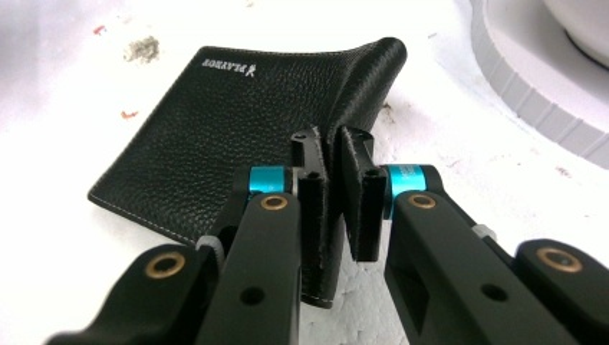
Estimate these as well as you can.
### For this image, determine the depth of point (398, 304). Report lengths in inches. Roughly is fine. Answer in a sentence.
The camera is separated from point (398, 304) by 3 inches.

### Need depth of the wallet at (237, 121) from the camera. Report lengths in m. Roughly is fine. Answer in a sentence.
From where the picture was taken, the wallet at (237, 121) is about 0.13 metres away.

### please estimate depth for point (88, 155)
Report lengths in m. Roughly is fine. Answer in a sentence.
The camera sees point (88, 155) at a depth of 0.16 metres.

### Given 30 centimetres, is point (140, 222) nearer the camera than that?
Yes

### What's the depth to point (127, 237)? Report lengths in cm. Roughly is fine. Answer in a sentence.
Point (127, 237) is at a depth of 13 centimetres.

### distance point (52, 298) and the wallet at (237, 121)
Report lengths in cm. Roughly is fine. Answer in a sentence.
The straight-line distance between point (52, 298) and the wallet at (237, 121) is 10 centimetres.

